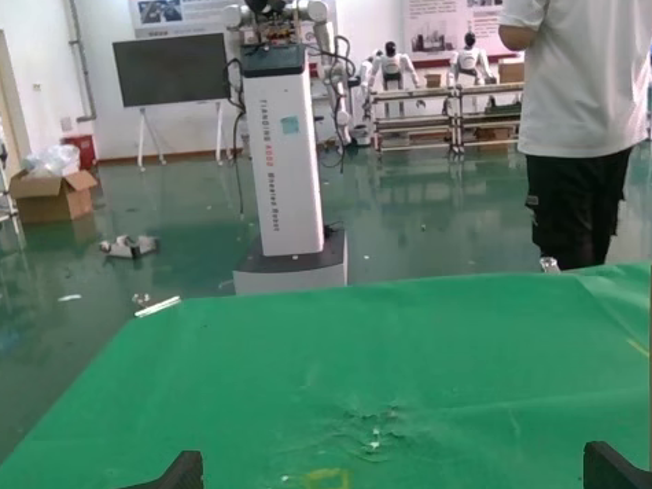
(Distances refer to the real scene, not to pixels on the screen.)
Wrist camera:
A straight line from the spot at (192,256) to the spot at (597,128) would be 2.97m long.
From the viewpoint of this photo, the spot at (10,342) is 2.87m away.
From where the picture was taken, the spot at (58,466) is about 0.54m away.
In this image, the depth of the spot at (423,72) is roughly 6.47m.
